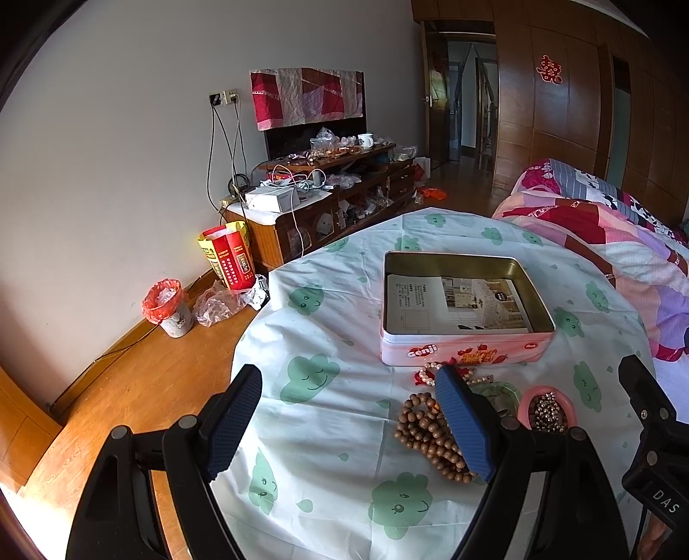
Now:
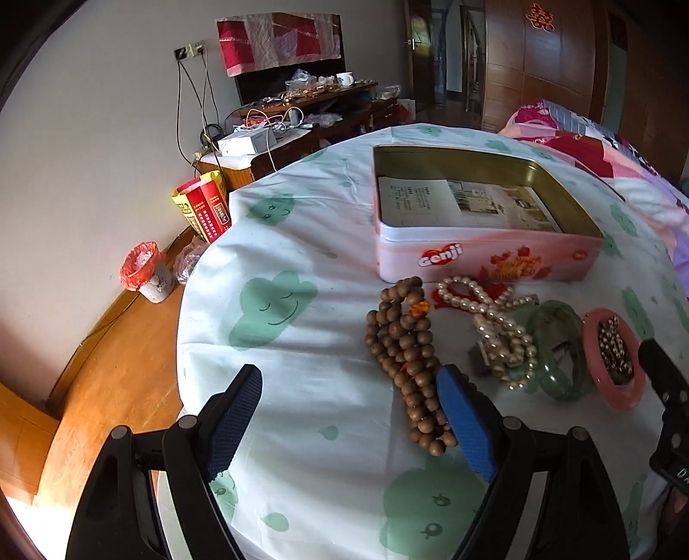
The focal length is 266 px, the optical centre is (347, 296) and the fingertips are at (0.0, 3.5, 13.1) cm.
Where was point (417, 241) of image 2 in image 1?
[407, 343]
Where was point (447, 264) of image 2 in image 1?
[426, 355]
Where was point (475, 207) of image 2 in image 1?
[459, 303]
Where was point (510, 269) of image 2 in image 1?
[473, 358]
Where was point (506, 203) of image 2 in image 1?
[486, 298]
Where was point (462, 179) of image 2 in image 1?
[454, 276]
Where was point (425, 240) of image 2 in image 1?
[412, 342]
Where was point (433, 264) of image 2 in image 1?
[417, 355]
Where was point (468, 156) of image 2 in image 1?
[460, 258]
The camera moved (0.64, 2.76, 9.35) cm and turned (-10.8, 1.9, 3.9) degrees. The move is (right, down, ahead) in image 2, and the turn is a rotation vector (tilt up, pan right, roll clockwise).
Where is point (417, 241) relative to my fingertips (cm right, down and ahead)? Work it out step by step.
Same point in image 1: (407, 343)
Lens distortion: too large to triangulate
Depth by eye ≈ 15.6 cm
Right of the camera ≈ 4.3 cm
Down from the camera ≈ -3.4 cm
Offset = (right, down, depth) - fingertips = (4.3, -3.4, 15.6) - (0.0, 3.5, 13.1) = (4.3, -6.9, 2.5) cm
Would the fingertips close on that exact spot? no
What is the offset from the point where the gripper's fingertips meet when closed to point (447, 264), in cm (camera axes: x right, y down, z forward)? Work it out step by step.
Same point in image 1: (426, 355)
Lens distortion: too large to triangulate
Depth by eye ≈ 16.7 cm
Right of the camera ≈ 6.6 cm
Down from the camera ≈ -2.2 cm
Offset = (right, down, depth) - fingertips = (6.6, -2.2, 16.7) - (0.0, 3.5, 13.1) = (6.6, -5.7, 3.6) cm
Would the fingertips close on that exact spot? no
